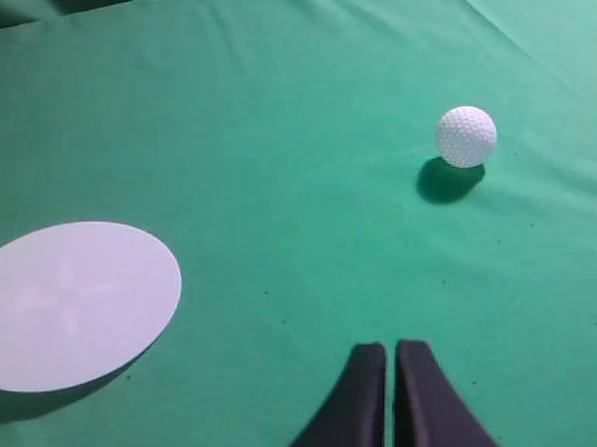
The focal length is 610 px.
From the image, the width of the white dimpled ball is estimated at 3.7 centimeters.
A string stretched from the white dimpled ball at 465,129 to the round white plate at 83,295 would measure 24.2 centimeters.
